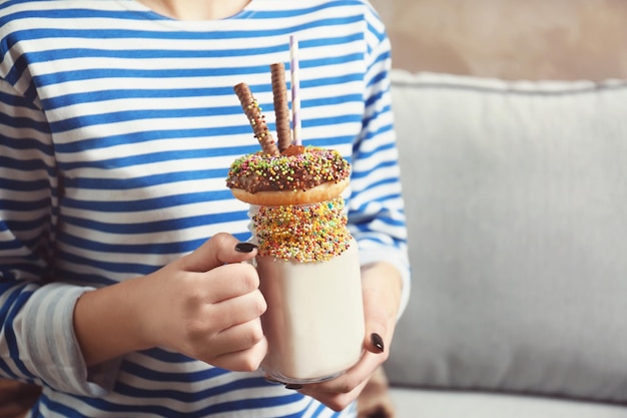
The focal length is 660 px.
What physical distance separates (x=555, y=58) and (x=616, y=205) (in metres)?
0.43

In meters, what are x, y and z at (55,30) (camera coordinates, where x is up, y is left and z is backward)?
(0.19, 0.28, -0.71)

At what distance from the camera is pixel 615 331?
1229 millimetres

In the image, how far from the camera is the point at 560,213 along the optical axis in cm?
123

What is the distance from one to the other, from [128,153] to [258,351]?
0.87ft

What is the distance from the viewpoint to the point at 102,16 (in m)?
0.73

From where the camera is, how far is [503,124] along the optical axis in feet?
4.12

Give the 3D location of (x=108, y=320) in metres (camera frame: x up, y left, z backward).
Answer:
(-0.11, 0.20, -0.66)

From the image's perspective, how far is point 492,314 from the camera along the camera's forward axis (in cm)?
126

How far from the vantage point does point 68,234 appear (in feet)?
2.54

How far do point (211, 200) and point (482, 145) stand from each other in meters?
0.69

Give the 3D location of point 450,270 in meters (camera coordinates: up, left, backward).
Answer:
(-0.12, -0.26, -1.27)

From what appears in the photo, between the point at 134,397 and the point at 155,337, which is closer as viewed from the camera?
the point at 155,337

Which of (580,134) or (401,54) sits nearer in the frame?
(580,134)

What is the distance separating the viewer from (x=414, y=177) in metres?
1.27

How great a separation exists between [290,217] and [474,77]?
3.12 ft

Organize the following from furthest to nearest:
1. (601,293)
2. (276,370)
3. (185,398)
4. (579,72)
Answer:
(579,72)
(601,293)
(185,398)
(276,370)

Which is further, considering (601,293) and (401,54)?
(401,54)

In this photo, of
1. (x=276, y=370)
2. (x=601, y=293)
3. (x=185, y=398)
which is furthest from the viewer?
(x=601, y=293)

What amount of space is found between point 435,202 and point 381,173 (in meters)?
0.38

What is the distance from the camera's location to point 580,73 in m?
1.50

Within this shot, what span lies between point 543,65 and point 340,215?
1.07m

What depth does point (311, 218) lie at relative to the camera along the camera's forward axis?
59cm
